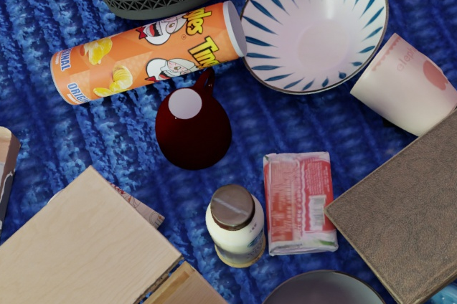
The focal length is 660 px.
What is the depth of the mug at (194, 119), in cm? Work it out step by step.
Opposite edges: (205, 69), (205, 168)
Actual size parallel to the image plane: about 11.1 cm
Size in the image = 168 - 69 = 99 px
Depth = focal length * actual size / size in the image = 660 * 11.1 / 99 = 74.0 cm
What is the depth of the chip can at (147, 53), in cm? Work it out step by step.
Opposite edges: (53, 82), (241, 24)
Actual size parallel to the image plane: about 22.1 cm
Size in the image = sqrt((241 - 53)^2 + (82 - 24)^2) = 197 px
Depth = focal length * actual size / size in the image = 660 * 22.1 / 197 = 74.0 cm
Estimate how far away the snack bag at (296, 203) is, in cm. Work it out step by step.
Opposite edges: (300, 153), (300, 253)
Actual size parallel to the image plane: about 11.3 cm
Size in the image = 253 - 153 = 100 px
Depth = focal length * actual size / size in the image = 660 * 11.3 / 100 = 74.6 cm
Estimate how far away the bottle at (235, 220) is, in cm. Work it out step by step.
Opposite edges: (235, 184), (235, 267)
Actual size parallel to the image plane: about 8.4 cm
Size in the image = 267 - 184 = 83 px
Depth = focal length * actual size / size in the image = 660 * 8.4 / 83 = 66.8 cm
